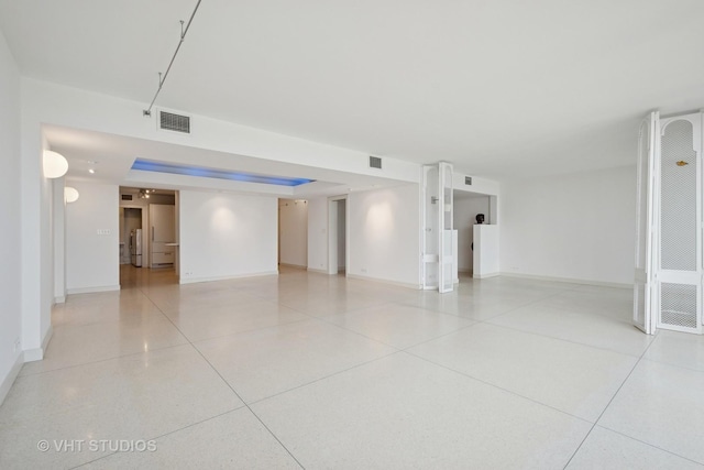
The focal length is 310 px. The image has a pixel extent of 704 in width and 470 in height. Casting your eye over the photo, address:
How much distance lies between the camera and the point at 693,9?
2328 millimetres

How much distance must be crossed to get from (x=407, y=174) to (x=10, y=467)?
718cm

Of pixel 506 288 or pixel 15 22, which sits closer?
pixel 15 22

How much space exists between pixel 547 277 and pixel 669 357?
6.19 metres

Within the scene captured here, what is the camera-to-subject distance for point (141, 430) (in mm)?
2162

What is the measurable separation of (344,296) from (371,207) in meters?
3.24

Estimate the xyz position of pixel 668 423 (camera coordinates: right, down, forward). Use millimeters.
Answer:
(2310, 1374, 2254)

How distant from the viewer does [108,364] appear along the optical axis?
3295mm

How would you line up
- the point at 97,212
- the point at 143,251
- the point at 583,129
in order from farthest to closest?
the point at 143,251, the point at 97,212, the point at 583,129

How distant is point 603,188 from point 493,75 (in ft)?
23.4

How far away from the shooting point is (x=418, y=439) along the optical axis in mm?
2064

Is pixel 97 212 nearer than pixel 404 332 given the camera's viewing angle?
No

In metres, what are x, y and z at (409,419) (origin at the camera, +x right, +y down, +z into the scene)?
(0.43, 1.37, 2.28)

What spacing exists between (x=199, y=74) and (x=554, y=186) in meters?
9.52

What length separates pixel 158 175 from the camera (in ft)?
25.2

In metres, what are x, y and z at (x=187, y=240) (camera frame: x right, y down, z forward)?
(-4.75, 0.16, 8.91)

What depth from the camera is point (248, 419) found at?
229 cm

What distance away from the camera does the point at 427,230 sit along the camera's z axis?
789 cm

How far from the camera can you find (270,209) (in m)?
10.6

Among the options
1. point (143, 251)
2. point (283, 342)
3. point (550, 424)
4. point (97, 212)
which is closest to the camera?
point (550, 424)

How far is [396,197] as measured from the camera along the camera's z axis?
27.7 ft

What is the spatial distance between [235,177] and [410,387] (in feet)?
26.5

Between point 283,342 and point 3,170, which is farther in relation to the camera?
point 283,342
